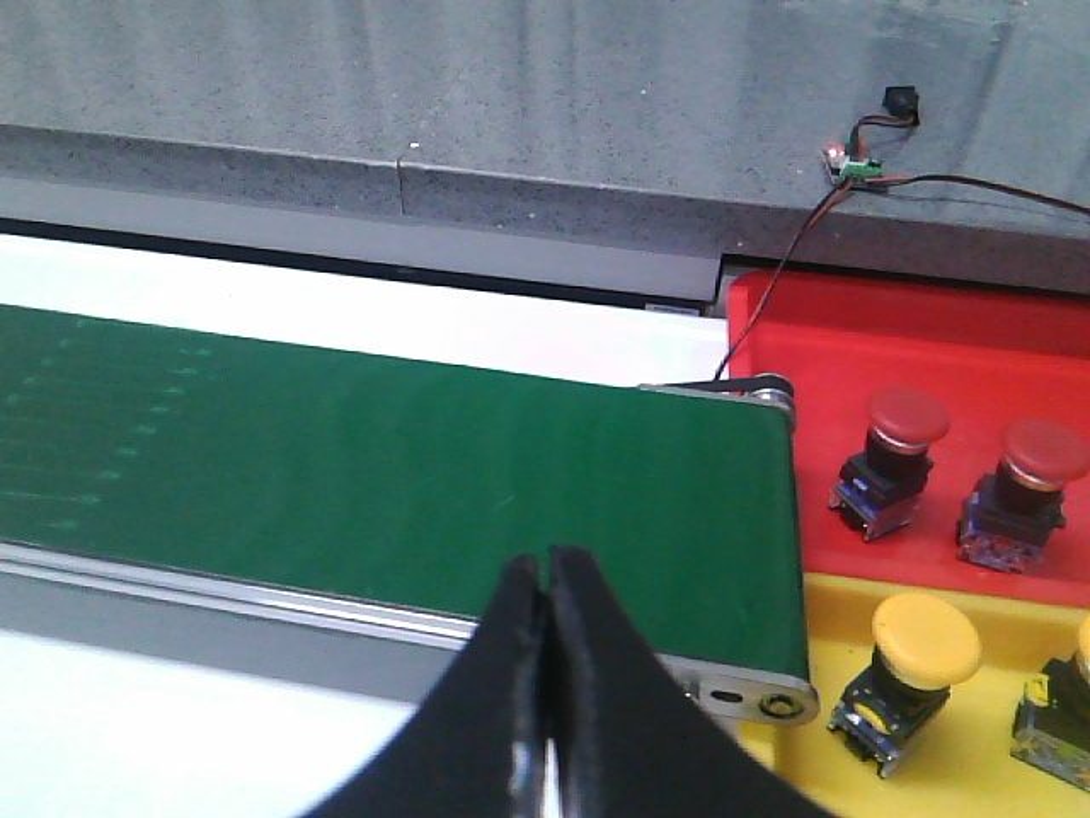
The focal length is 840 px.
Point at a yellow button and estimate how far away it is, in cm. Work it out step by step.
Position in the image: (929, 643)
Edges: (911, 591), (943, 687)
Size in pixels = sqrt((943 - 911)^2 + (687 - 591)^2) = 101 px
True size: about 3.7 cm
Distance from the camera = focal length * true size / size in pixels = 840 * 3.7 / 101 = 30.8 cm
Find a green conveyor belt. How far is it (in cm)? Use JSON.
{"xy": [281, 464], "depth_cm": 38.2}
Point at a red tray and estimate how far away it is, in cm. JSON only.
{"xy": [1000, 357], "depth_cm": 57.1}
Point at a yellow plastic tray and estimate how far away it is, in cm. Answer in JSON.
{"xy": [959, 774], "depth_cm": 35.6}
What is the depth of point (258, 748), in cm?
35.5
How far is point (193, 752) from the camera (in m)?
0.355
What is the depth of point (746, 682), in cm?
31.0
